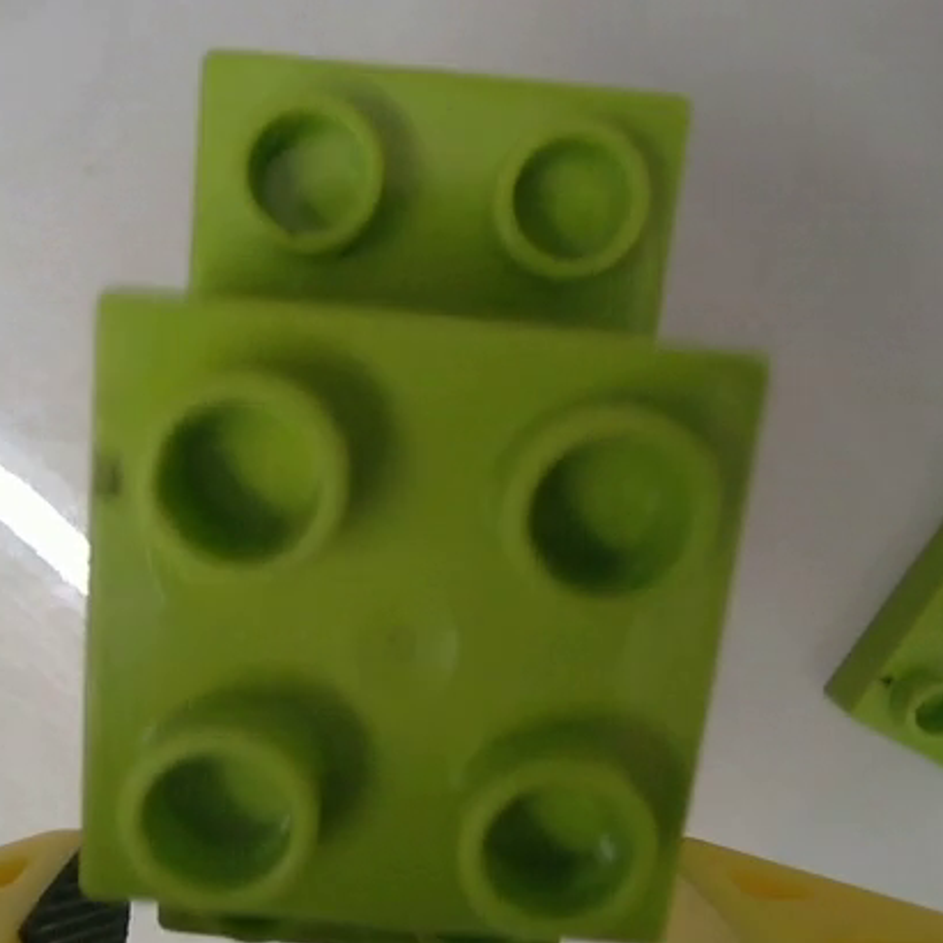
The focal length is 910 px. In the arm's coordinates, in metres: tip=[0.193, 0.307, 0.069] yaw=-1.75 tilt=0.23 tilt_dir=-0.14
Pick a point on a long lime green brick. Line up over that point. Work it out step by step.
Long lime green brick: at (422, 189)
Spot straight below the gripper: (382, 676)
Error right in the image ≈ 0.003 m
Error up in the image ≈ 0.064 m
Image right, in the arm's axes = (cos(yaw), sin(yaw)) = (cos(-1.75), sin(-1.75)) = (-0.178, -0.984)
Image up, in the arm's axes = (-sin(yaw), cos(yaw)) = (0.984, -0.178)
Move = error right · image right + error up · image up = 0.003 · (-0.178, -0.984) + 0.064 · (0.984, -0.178) = (0.062, -0.014) m
New position = tip + move = (0.193, 0.307) + (0.062, -0.014) = (0.255, 0.293) m
Length of the move = √(0.062² + (-0.014)²) = 0.064 m
Lined up already (within 0.02 m)? 0.064 ≥ 0.02, so no
